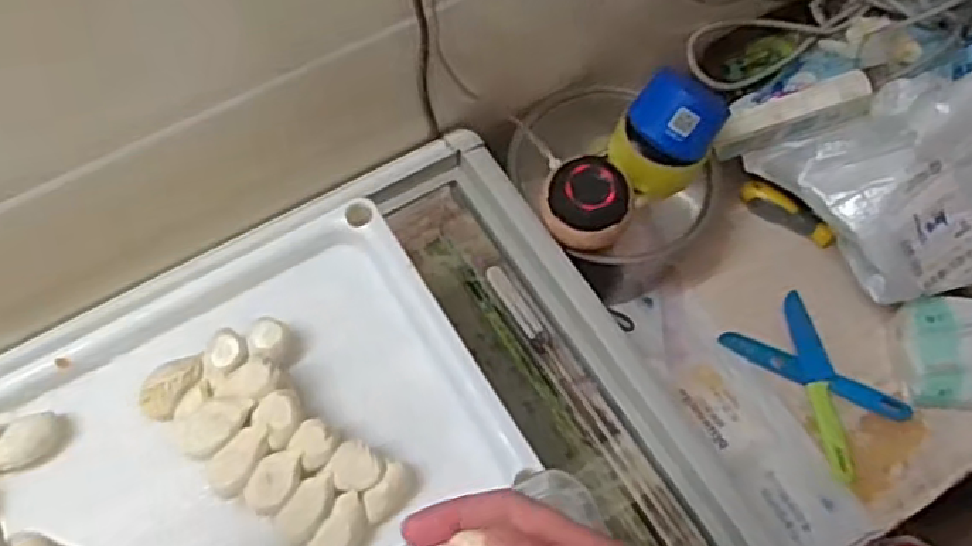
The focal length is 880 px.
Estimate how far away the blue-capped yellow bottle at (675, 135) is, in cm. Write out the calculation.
Edges: (707, 87), (634, 195)
True span across the line of sight: about 11.9 cm
Apparent span = sqrt((707 - 634)^2 + (195 - 87)^2) = 130 px
Distance from the camera = focal length * true span / apparent span = 880 * 11.9 / 130 = 80.6 cm
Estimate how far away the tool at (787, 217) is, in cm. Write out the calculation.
Edges: (740, 185), (835, 238)
True span across the line of sight: about 11.5 cm
Apparent span = sqrt((835 - 740)^2 + (238 - 185)^2) = 109 px
Distance from the camera = focal length * true span / apparent span = 880 * 11.5 / 109 = 92.8 cm
